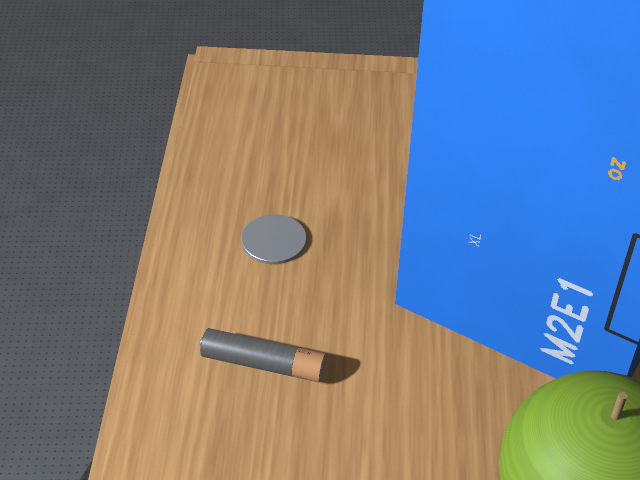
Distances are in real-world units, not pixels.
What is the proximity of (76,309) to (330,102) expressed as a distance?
1574 mm

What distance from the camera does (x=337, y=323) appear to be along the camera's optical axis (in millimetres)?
425

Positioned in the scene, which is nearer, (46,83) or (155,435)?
(155,435)

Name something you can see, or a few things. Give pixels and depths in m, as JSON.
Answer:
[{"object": "coin", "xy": [274, 239], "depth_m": 0.451}]

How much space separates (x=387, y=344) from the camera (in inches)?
16.46

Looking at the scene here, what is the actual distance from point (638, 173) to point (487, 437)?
111 mm

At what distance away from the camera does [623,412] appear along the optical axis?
1.090ft

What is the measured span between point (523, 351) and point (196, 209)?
144 mm

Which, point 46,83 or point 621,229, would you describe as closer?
point 621,229

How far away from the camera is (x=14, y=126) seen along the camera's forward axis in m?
2.348

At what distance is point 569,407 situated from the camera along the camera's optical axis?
0.336 m

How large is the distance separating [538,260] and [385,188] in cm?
11.3

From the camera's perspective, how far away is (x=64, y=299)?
2.030 meters

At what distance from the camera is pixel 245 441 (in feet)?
1.274

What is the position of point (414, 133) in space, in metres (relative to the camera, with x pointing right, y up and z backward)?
(0.030, 0.034, -0.368)

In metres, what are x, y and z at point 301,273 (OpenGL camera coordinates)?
(-0.007, -0.013, -0.441)

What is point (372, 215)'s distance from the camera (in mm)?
464

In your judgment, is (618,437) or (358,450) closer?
(618,437)
